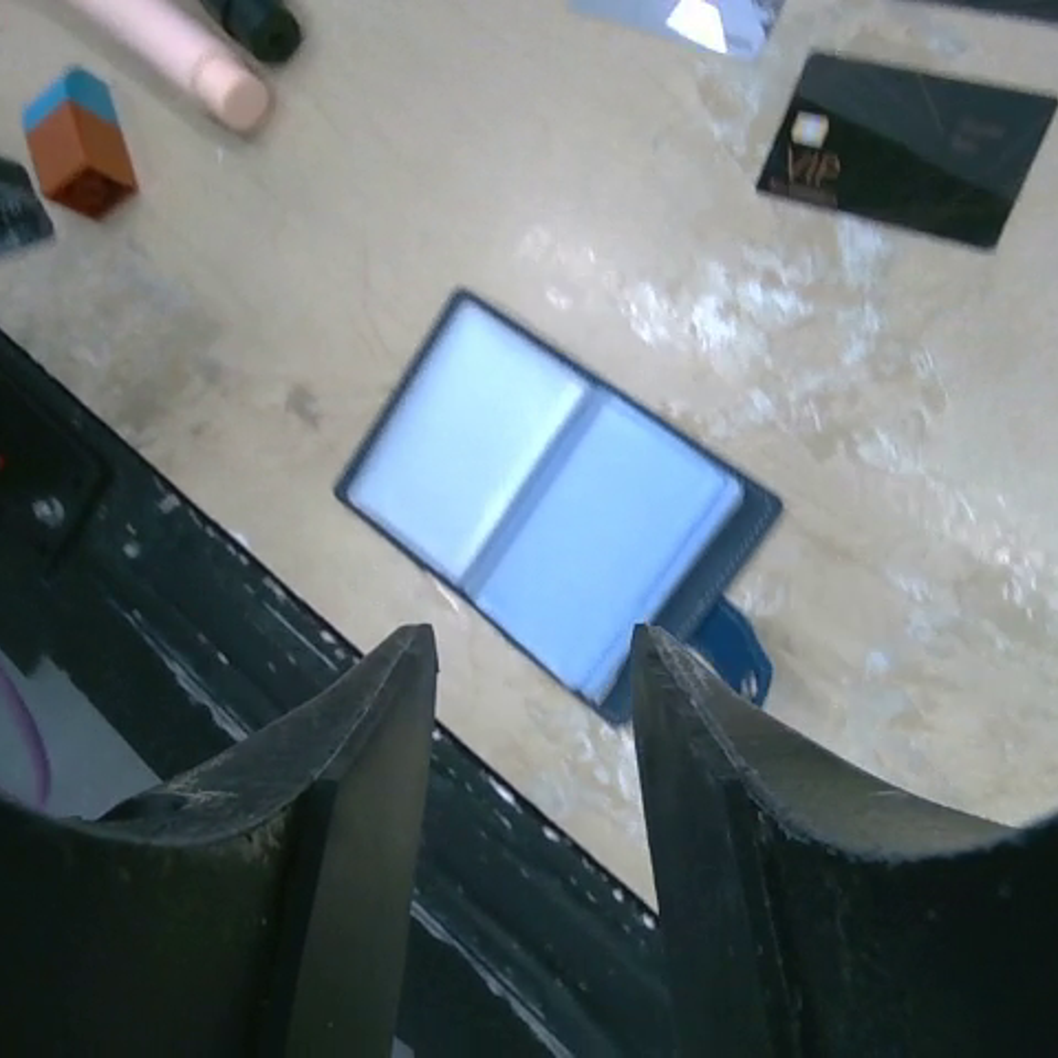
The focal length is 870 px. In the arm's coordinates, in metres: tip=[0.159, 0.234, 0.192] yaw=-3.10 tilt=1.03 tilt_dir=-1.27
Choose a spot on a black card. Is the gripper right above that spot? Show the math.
Black card: at (889, 144)
Spot straight below the gripper: (723, 639)
Offset right in the picture ≈ 0.060 m
Offset up in the picture ≈ 0.171 m
Picture right, in the arm's axes = (cos(yaw), sin(yaw)) = (cos(-3.10), sin(-3.10)) = (-0.999, -0.042)
Picture up, in the arm's axes = (-sin(yaw), cos(yaw)) = (0.042, -0.999)
Move = offset right × picture right + offset up × picture up = 0.060 × (-0.999, -0.042) + 0.171 × (0.042, -0.999) = (-0.053, -0.173) m
Target = tip + move = (0.159, 0.234) + (-0.053, -0.173) = (0.106, 0.061) m
Length of the move = √((-0.053)² + (-0.173)²) = 0.181 m
Lined up (within 0.02 m)? 0.181 ≥ 0.02, so no
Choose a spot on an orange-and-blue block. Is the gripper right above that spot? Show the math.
Orange-and-blue block: at (82, 159)
Spot straight below the gripper: (723, 639)
Offset right in the picture ≈ -0.287 m
Offset up in the picture ≈ 0.220 m
Picture right, in the arm's axes = (cos(yaw), sin(yaw)) = (cos(-3.10), sin(-3.10)) = (-0.999, -0.042)
Picture up, in the arm's axes = (-sin(yaw), cos(yaw)) = (0.042, -0.999)
Move = offset right × picture right + offset up × picture up = -0.287 × (-0.999, -0.042) + 0.220 × (0.042, -0.999) = (0.296, -0.208) m
Target = tip + move = (0.159, 0.234) + (0.296, -0.208) = (0.455, 0.026) m
Length of the move = √(0.296² + (-0.208)²) = 0.362 m
Lined up (within 0.02 m)? 0.362 ≥ 0.02, so no
